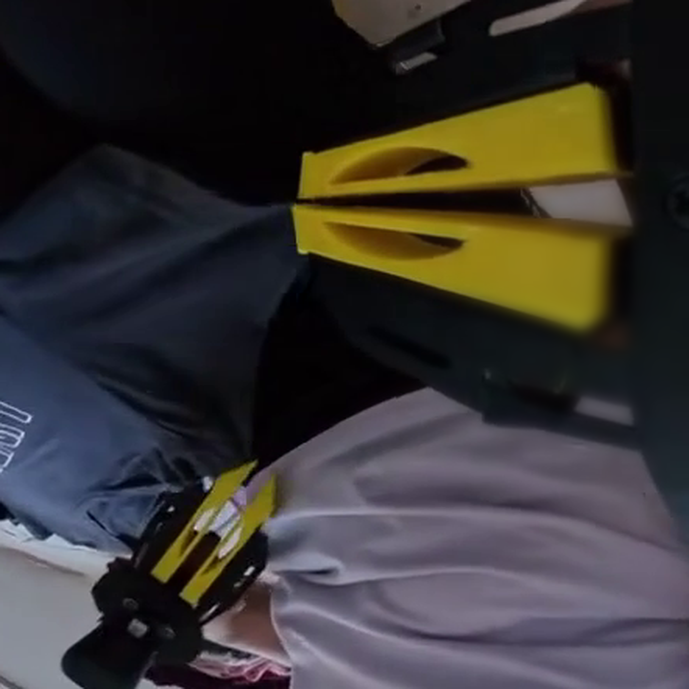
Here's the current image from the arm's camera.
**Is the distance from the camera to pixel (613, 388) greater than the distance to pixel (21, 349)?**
no

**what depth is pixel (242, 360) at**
roughly 30.8cm

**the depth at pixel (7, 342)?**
roughly 26.3cm

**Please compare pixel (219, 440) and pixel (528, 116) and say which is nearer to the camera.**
pixel (528, 116)

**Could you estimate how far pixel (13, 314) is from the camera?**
roughly 24.2cm

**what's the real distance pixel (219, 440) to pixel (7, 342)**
roughly 17.5cm

